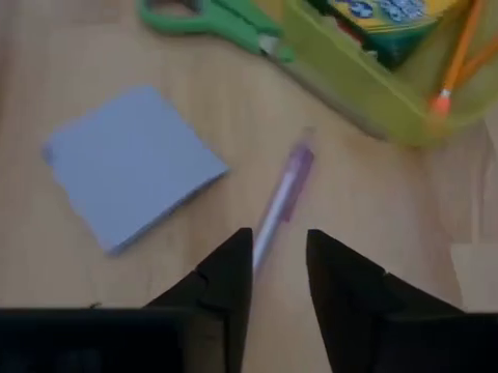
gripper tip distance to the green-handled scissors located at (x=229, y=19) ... 0.174 meters
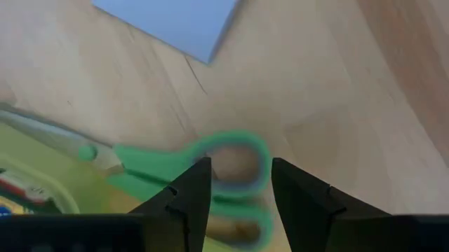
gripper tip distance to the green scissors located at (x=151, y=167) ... 0.058 meters
